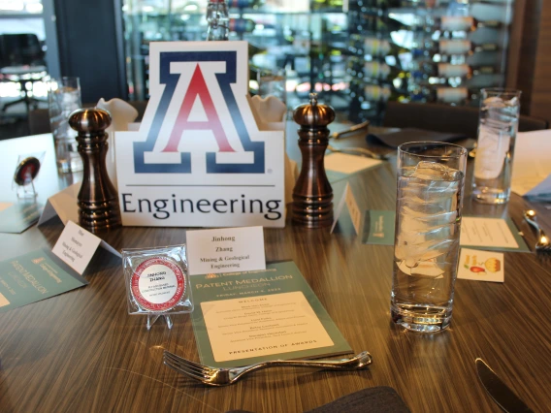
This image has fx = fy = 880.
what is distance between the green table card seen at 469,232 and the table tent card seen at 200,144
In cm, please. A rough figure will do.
Estimated: 38 centimetres.
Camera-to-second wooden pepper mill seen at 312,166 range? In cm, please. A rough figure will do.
The depth is 117 centimetres.
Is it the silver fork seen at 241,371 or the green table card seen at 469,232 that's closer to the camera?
The silver fork is nearer.
